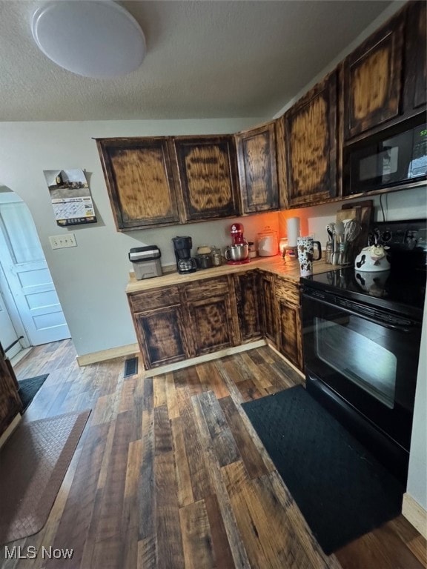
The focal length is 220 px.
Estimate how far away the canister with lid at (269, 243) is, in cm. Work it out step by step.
Edges: (267, 226), (267, 257)
Actual size ≈ 35.3 cm
Size in the image = 257 − 226 = 31 px
Depth = focal length × actual size ÷ size in the image = 220 × 35.3 ÷ 31 = 250.5 cm
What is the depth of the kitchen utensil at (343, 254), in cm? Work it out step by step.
Edges: (344, 241), (343, 265)
Actual size ≈ 17.9 cm
Size in the image = √((344 − 343)² + (265 − 241)²) = 24 px
Depth = focal length × actual size ÷ size in the image = 220 × 17.9 ÷ 24 = 164.1 cm
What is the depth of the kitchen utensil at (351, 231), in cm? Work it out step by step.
Edges: (352, 218), (352, 241)
Actual size ≈ 16.5 cm
Size in the image = 241 − 218 = 23 px
Depth = focal length × actual size ÷ size in the image = 220 × 16.5 ÷ 23 = 157.8 cm
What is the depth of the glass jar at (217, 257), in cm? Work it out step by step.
Edges: (215, 247), (217, 266)
Actual size ≈ 21.0 cm
Size in the image = √((217 − 215)² + (266 − 247)²) = 19 px
Depth = focal length × actual size ÷ size in the image = 220 × 21.0 ÷ 19 = 243.2 cm
